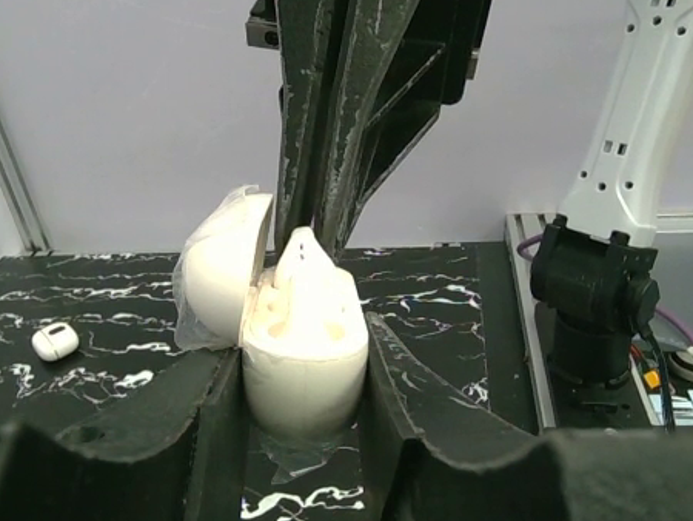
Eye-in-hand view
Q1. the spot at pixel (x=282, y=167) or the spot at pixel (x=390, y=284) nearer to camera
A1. the spot at pixel (x=282, y=167)

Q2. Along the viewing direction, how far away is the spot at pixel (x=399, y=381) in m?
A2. 0.100m

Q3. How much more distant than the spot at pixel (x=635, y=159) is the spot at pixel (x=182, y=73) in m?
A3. 0.335m

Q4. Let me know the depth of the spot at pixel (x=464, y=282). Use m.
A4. 0.705m

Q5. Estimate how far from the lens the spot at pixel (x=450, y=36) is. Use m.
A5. 0.175m

